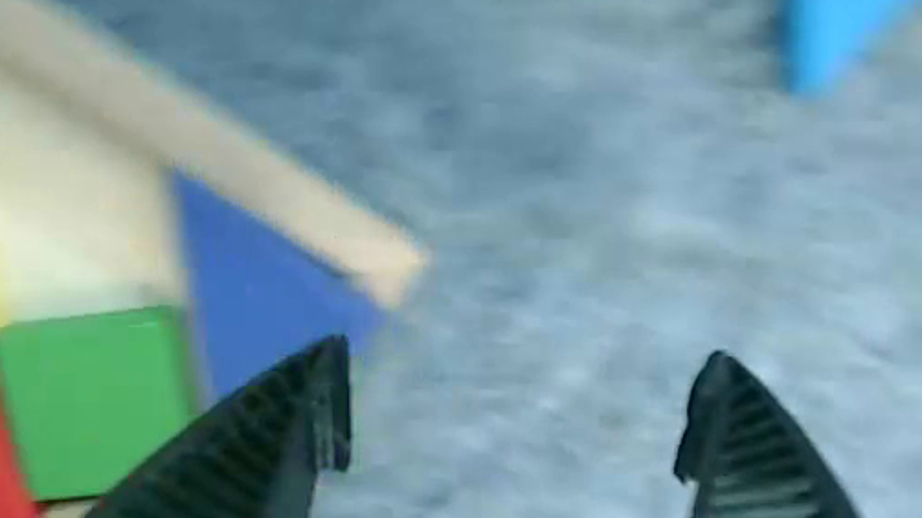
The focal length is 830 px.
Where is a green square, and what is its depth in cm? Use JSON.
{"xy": [96, 392], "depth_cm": 15.8}
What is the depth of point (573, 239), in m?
0.155
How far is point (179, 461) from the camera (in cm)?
9.5
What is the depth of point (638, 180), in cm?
15.1
